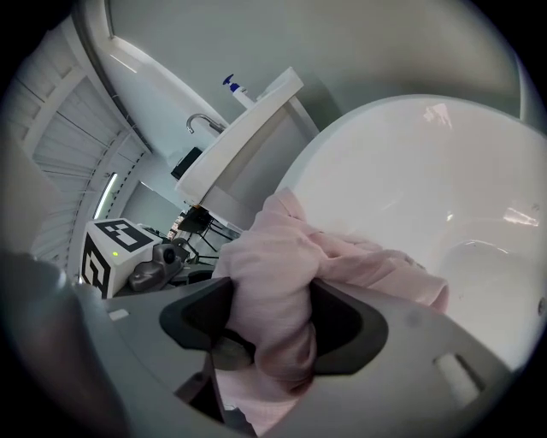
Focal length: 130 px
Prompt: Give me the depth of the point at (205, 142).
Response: 100.0 cm.

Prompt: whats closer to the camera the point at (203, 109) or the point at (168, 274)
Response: The point at (168, 274).

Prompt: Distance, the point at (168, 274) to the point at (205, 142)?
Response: 125.3 cm.

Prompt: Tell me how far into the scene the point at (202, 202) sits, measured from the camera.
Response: 22.6 cm.

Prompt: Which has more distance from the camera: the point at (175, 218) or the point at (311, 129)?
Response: The point at (175, 218).

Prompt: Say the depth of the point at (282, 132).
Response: 34.3 cm.

